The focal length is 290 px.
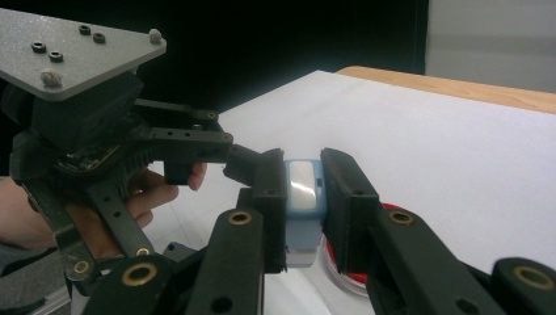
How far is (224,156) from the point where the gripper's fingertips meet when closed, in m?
0.072

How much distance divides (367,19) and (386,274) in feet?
4.075

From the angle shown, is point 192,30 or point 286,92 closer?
point 286,92

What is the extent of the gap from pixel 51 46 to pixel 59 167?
0.053 metres

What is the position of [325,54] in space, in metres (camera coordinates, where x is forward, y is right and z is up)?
(1.040, 0.177, 0.375)

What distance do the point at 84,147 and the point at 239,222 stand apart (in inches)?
4.57

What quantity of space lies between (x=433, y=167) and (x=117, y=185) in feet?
0.906

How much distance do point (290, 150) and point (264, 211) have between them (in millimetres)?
301

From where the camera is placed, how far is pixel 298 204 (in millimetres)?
89

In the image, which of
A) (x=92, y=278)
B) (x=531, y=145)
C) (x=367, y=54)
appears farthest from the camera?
(x=367, y=54)

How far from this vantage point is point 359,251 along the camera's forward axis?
77 millimetres

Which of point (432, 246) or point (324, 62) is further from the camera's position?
point (324, 62)

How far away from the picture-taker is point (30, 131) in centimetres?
12.9

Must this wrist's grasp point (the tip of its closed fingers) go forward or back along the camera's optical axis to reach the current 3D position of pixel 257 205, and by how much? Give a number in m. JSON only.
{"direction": "back", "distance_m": 0.038}

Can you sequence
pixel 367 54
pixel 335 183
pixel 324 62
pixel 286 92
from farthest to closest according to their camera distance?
pixel 367 54, pixel 324 62, pixel 286 92, pixel 335 183

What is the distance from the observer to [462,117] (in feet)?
1.132

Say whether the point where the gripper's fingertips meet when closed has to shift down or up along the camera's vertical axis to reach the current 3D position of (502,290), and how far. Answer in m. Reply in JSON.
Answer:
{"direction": "down", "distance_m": 0.019}

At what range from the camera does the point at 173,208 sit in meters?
0.327

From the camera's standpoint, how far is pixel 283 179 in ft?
0.279

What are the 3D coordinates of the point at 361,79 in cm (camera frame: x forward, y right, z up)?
(52.0, 15.3, 14.2)

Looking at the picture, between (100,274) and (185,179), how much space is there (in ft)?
0.279

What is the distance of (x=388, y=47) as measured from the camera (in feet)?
4.010

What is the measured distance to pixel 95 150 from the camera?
0.471 ft

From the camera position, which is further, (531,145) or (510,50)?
(510,50)

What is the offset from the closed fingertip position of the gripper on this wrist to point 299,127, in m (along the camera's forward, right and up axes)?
(0.309, 0.024, 0.049)

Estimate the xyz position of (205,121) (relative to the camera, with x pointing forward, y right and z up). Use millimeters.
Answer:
(180, -45, 22)

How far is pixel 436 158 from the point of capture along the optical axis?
295 mm
